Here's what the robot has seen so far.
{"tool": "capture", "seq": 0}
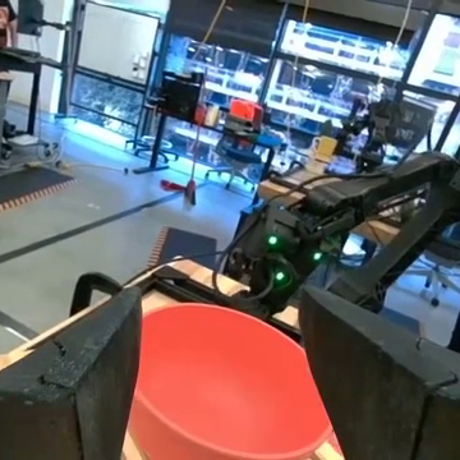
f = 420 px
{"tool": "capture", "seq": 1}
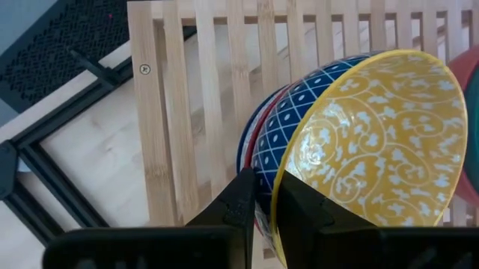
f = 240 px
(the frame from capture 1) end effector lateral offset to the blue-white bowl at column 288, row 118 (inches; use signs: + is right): 0.3
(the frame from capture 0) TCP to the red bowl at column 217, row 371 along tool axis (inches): 7.9
